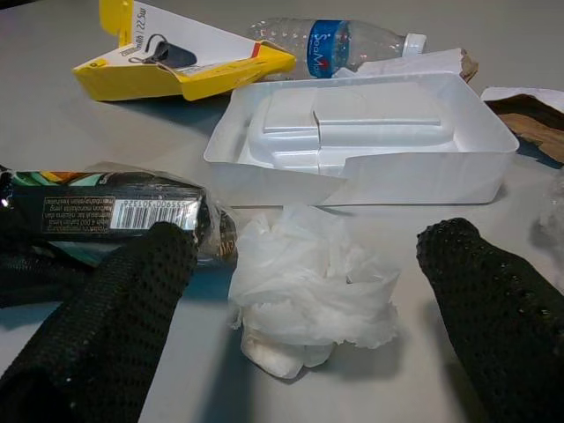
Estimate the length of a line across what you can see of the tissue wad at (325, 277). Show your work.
Actual size ≈ 5.2 cm
Edges: (232, 312), (382, 257)
Apparent size = √((382 - 232)² + (312 - 257)²) = 160 px
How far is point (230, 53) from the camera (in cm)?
27.9
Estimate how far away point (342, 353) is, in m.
0.117
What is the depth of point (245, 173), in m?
0.168
